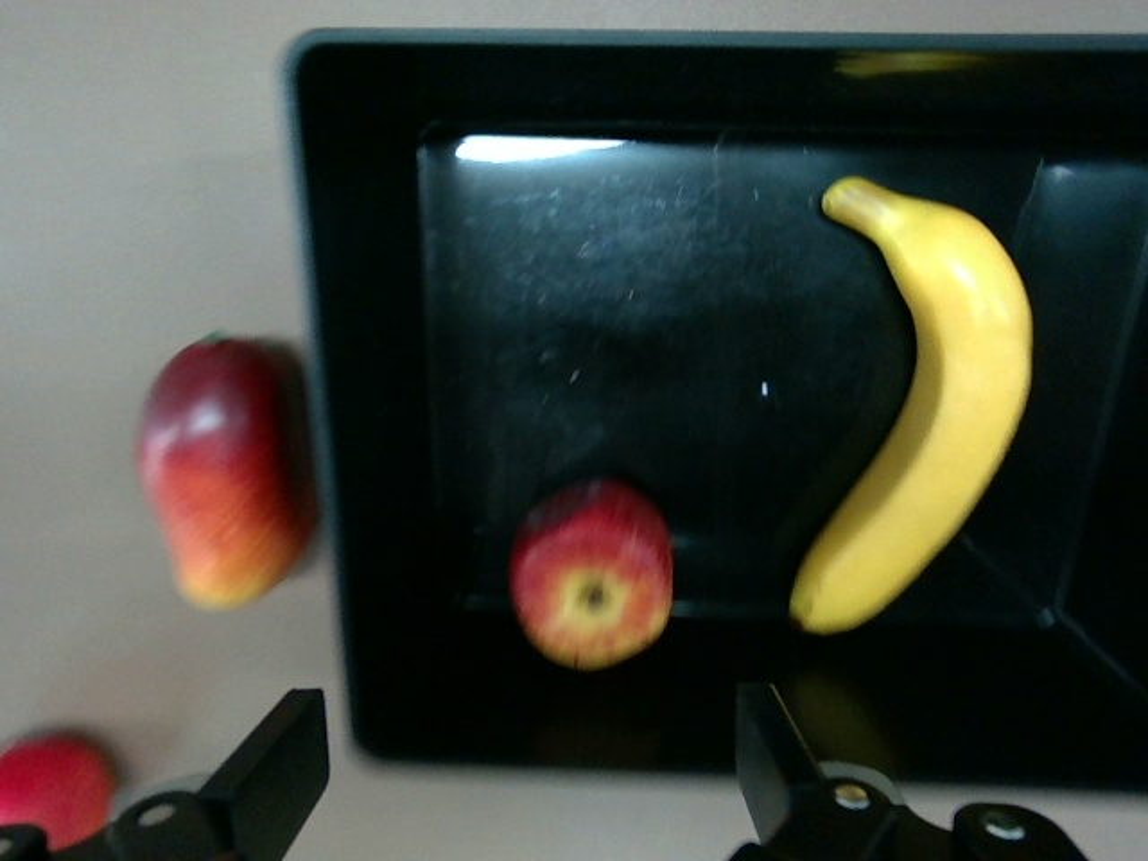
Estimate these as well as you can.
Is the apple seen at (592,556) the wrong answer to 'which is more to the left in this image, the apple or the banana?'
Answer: no
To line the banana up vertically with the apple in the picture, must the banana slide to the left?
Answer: yes
